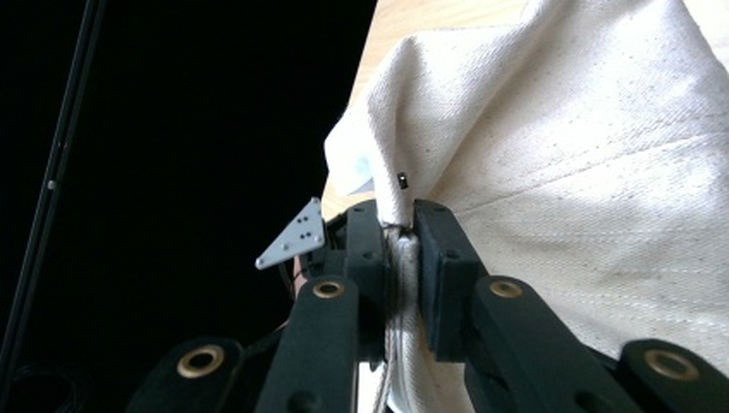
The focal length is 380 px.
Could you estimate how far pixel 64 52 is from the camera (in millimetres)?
878

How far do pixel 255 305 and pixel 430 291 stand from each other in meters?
1.344

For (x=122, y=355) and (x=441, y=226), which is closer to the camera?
(x=441, y=226)

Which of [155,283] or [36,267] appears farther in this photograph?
[155,283]

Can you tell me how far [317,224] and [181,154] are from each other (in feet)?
2.845

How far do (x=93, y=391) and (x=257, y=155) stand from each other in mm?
836

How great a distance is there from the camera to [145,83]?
98.3 centimetres

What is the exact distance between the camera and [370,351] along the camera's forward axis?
0.275ft

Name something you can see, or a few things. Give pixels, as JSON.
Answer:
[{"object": "white cap", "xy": [585, 172]}]

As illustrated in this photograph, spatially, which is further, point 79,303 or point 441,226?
point 79,303

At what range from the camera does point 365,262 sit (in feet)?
0.261

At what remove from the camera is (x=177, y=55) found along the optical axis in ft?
3.316

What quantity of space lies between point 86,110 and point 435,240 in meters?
1.127

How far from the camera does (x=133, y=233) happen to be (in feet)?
3.433

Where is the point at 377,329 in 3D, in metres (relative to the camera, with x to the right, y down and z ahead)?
(0.003, 0.027, 0.083)

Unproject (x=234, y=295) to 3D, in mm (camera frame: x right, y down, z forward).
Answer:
(-440, 303, 1270)

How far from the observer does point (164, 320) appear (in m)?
1.152

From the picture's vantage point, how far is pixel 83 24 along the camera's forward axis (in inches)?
34.81
